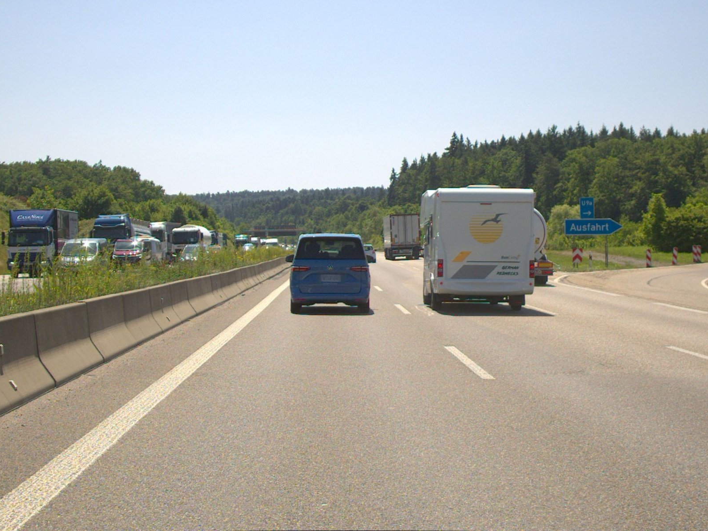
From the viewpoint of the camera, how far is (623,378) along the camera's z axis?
18006 millimetres

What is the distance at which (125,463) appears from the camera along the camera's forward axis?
34.9 ft

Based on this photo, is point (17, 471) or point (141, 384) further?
point (141, 384)

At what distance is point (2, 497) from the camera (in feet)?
30.2

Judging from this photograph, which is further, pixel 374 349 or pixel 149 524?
pixel 374 349

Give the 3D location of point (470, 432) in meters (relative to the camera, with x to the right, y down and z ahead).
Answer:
(0.97, 1.38, 12.60)

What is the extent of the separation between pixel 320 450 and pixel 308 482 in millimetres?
1477

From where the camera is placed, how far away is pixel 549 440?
12.0m

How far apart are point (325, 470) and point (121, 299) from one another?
11678 millimetres

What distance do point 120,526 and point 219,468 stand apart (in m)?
2.18

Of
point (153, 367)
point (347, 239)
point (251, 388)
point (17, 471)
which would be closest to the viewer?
point (17, 471)

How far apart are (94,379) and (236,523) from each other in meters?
9.10

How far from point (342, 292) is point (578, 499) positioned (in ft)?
80.7

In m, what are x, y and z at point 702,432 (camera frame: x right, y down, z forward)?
(2.92, 1.39, 12.74)

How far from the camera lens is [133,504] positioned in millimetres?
9041

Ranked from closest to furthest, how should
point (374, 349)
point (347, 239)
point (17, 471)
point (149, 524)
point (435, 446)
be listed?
point (149, 524), point (17, 471), point (435, 446), point (374, 349), point (347, 239)

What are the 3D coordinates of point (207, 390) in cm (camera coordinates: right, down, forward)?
(-155, 131, 1608)

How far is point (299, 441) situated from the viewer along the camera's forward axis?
11.9m

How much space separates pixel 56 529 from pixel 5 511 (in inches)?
26.0

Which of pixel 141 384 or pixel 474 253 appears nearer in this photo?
pixel 141 384

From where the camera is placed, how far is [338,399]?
15.2 m

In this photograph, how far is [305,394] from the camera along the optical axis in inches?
619

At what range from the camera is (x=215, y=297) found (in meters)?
37.0
